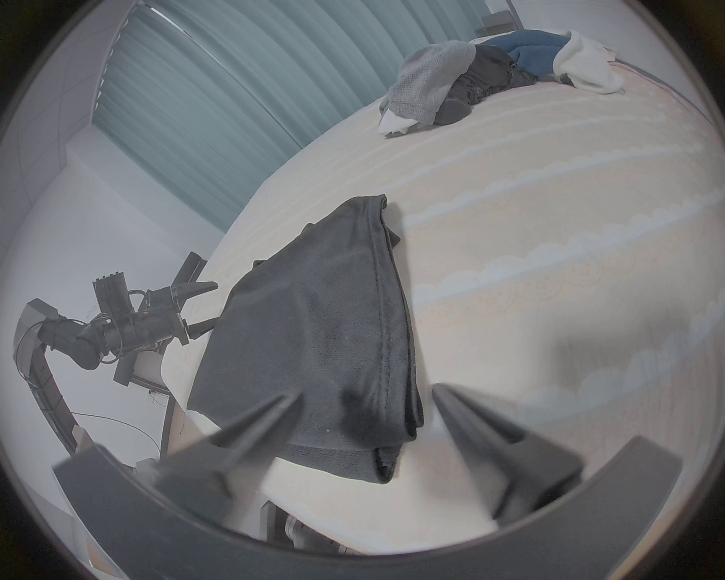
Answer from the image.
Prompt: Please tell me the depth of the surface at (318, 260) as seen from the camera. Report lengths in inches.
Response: I'd estimate 8 in.

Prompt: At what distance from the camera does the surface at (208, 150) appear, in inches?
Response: About 50 in from the camera.

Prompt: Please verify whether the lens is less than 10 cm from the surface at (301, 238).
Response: no

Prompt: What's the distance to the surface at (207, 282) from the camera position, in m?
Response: 0.27 m.

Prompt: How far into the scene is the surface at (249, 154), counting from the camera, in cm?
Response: 137 cm.

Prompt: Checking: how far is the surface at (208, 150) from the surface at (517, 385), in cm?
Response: Approximately 235 cm.

